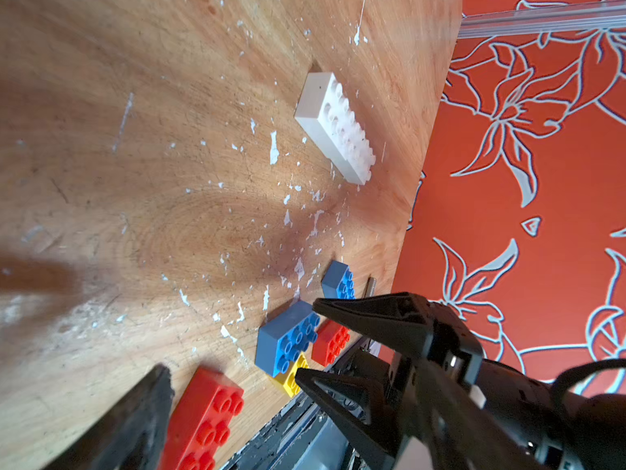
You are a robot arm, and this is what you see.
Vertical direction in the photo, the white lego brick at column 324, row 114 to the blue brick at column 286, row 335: down.
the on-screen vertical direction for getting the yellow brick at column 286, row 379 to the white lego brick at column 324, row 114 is up
